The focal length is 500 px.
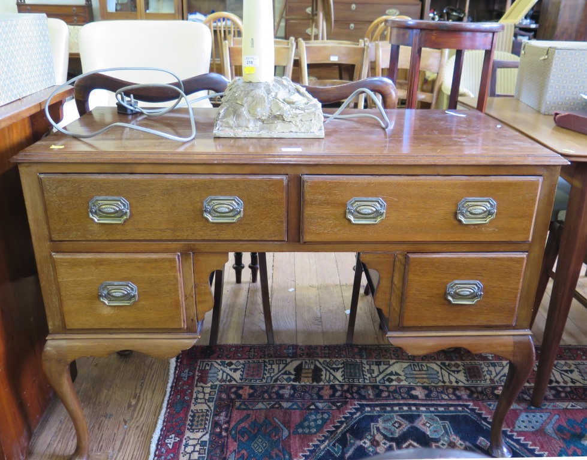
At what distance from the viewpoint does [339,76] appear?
10.7 ft

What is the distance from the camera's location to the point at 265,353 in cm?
149

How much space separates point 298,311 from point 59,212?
0.98 meters

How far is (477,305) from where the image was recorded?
1016 mm

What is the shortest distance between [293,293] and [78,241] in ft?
3.36

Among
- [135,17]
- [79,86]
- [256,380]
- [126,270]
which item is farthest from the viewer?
[135,17]

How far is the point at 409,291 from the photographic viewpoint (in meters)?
1.00

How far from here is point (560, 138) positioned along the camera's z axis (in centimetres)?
112

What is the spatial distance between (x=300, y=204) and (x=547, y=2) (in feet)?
14.2

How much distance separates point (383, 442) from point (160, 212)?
2.47 ft

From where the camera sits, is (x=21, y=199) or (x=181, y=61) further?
(x=181, y=61)

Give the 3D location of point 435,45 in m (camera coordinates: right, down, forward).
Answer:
(0.40, -0.52, 1.40)

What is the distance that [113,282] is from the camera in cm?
96

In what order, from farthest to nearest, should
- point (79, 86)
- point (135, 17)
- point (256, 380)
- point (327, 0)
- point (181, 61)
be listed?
point (135, 17) → point (327, 0) → point (181, 61) → point (256, 380) → point (79, 86)

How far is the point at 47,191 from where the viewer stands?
0.88 m

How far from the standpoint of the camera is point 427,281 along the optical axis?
989 mm

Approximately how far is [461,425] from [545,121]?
0.81 m

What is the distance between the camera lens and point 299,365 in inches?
56.7

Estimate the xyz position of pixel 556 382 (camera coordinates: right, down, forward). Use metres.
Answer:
(0.73, 0.42, 1.38)

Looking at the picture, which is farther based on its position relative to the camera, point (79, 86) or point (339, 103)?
point (339, 103)

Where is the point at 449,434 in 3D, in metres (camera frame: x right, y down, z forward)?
(0.38, 0.50, 1.21)

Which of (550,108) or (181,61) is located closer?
(550,108)

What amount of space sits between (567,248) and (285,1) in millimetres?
3617
